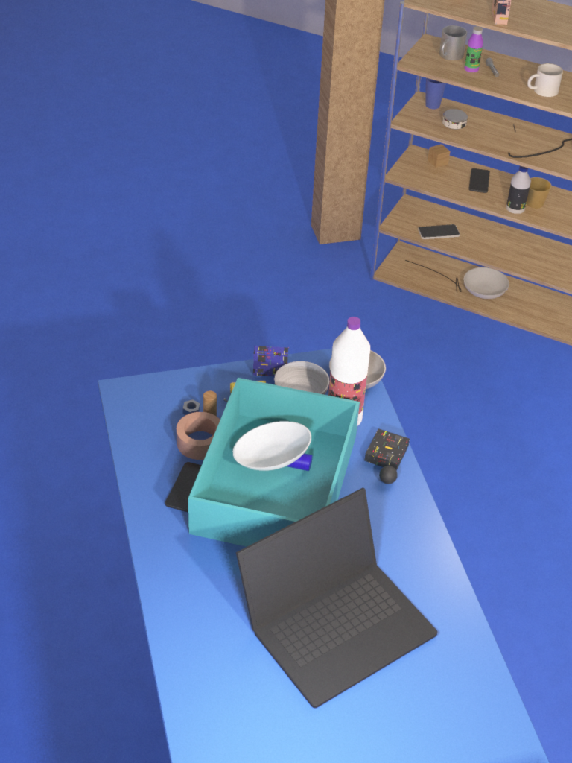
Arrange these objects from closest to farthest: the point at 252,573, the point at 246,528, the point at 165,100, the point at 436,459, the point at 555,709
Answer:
the point at 252,573, the point at 246,528, the point at 555,709, the point at 436,459, the point at 165,100

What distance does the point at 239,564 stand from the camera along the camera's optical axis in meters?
2.440

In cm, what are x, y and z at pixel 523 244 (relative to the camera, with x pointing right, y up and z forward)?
(87.4, 50.3, 446.0)

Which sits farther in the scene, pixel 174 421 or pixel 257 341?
pixel 257 341

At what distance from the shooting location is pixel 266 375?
10.159 ft

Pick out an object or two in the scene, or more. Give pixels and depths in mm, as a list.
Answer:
- bowl [272,445]: 2875 mm

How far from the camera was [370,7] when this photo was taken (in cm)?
414.8

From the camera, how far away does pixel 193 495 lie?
103.82 inches

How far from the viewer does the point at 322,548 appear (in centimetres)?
254.9

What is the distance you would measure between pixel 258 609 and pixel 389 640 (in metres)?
0.281

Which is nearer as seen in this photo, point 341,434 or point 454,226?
point 341,434

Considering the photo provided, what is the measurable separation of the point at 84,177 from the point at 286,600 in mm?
2987

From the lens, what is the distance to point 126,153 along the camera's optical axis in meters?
5.227

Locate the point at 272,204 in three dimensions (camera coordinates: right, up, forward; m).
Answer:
(-0.057, 0.729, 4.993)

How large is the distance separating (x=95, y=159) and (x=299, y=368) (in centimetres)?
246.2

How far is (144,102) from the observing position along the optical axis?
554.2 centimetres

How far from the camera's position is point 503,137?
163.63 inches

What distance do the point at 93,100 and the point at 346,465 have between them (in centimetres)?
322.7
